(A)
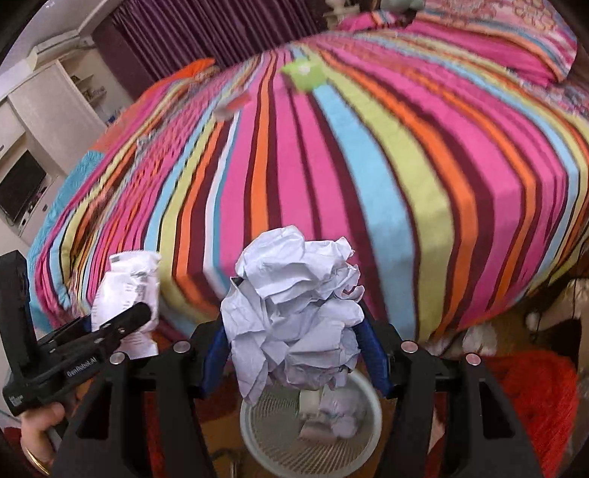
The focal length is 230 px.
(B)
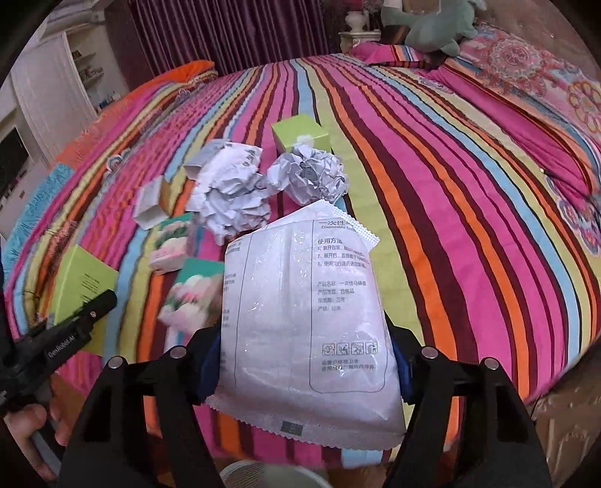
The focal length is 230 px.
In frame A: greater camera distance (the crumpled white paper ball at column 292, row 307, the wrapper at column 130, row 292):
the wrapper
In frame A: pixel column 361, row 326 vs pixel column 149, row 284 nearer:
pixel column 361, row 326
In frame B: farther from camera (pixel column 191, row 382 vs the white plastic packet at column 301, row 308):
the white plastic packet at column 301, row 308
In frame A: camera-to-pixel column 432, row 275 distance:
6.8 inches
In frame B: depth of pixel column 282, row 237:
3.9 inches
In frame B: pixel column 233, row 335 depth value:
3.5 inches
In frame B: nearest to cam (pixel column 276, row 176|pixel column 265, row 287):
pixel column 265, row 287
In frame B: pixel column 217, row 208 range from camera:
8.0 inches
